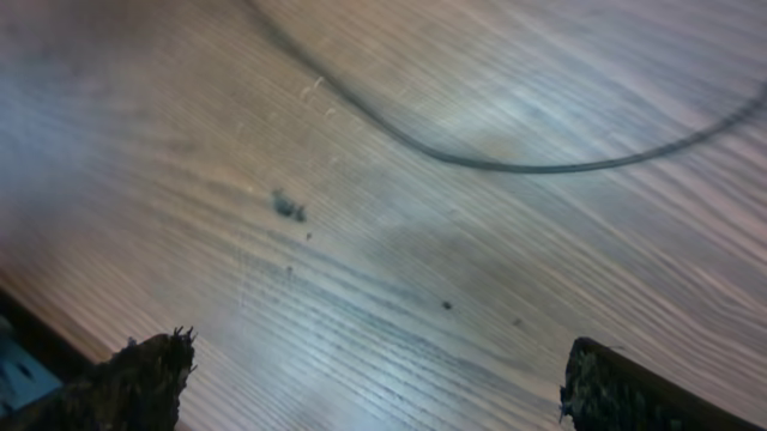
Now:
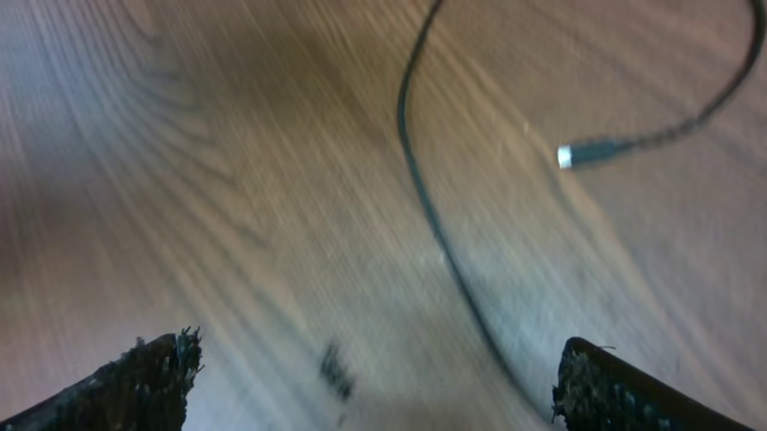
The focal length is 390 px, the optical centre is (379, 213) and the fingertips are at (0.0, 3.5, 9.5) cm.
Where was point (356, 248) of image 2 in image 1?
[257, 110]
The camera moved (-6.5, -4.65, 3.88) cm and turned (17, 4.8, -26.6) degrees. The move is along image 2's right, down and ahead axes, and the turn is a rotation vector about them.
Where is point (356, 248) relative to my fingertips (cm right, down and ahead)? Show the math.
Same point in image 1: (257, 110)
Lens distortion: small
With the camera's turn undone = (257, 110) rotated by (-17, -4.8, 26.6) degrees = (261, 174)
Parallax in x = 261 − 356 = -95 px
Pixels from centre = 261 − 379 = -118 px
Depth = (focal length × move right − pixels from centre × move ahead) / parallax = (390 × (-6.5) − (-118) × 3.88) / (-95) = (-2535 − (-457.84)) / (-95) = -2077.16 / (-95) = 21.9 cm
Right of the camera = (x − centre x) × depth / focal length = (356 − 379) × 21.9 / 390 = -1.3 cm
Down from the camera = (y − centre y) × depth / focal length = (248 − 213) × 21.9 / 390 = 2.0 cm
Offset = (right, down, depth) − fingertips = (-1.3, 2.0, 21.9) − (0.0, 3.5, 9.5) = (-1.3, -1.5, 12.4) cm
Between the fingers? no
